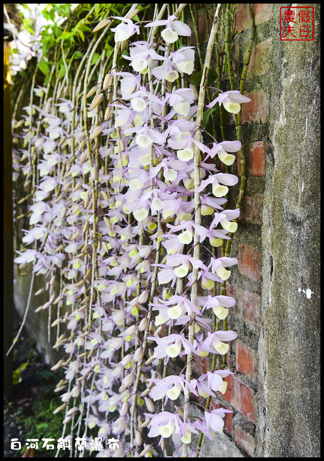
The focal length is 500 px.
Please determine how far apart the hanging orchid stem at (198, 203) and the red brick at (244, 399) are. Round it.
29 cm.
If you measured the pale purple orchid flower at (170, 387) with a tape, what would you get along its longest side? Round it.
5 cm.
